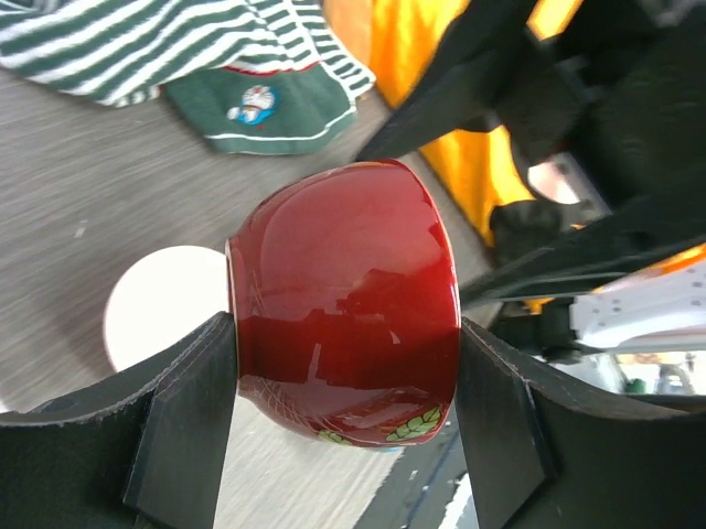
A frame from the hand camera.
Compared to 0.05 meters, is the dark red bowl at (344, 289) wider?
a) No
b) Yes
b)
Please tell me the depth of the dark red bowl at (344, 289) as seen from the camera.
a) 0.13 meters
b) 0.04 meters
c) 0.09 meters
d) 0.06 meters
a)
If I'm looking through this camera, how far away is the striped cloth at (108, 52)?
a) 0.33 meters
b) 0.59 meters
a)
